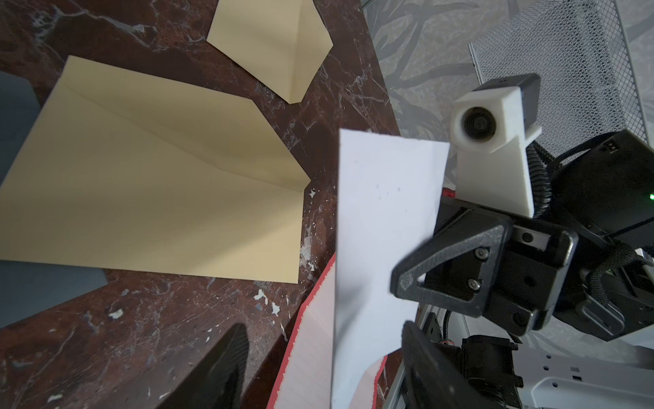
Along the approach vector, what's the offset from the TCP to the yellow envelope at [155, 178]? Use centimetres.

Close to 10.9 cm.

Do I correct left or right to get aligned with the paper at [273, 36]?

From what I can see, left.

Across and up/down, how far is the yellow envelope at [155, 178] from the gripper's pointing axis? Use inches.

Shift 5.3 in left and 0.9 in up.

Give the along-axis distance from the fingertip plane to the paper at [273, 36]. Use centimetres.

Roughly 31.8 cm.

